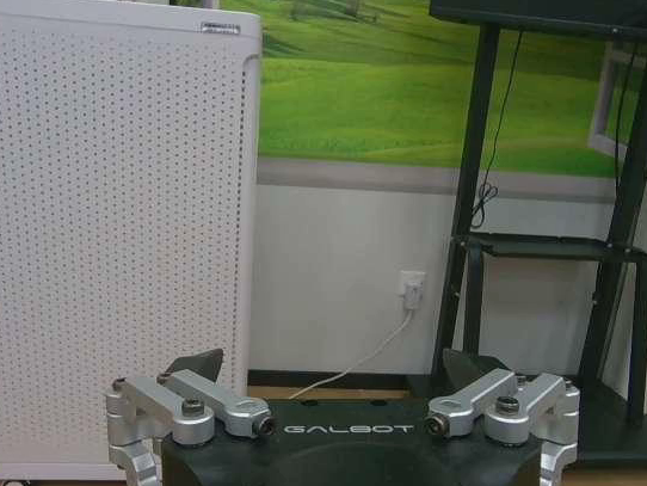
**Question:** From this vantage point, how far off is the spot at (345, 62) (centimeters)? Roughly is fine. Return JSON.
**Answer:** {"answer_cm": 138}

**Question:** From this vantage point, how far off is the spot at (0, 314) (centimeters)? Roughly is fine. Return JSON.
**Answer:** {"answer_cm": 93}

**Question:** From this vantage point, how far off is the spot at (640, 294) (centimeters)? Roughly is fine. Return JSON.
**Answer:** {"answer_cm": 136}

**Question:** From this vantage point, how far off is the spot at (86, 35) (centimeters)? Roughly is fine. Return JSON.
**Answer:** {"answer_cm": 83}

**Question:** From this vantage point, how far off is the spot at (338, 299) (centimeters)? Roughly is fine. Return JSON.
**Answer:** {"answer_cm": 155}

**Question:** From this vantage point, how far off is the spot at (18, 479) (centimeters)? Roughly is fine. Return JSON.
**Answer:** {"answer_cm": 101}

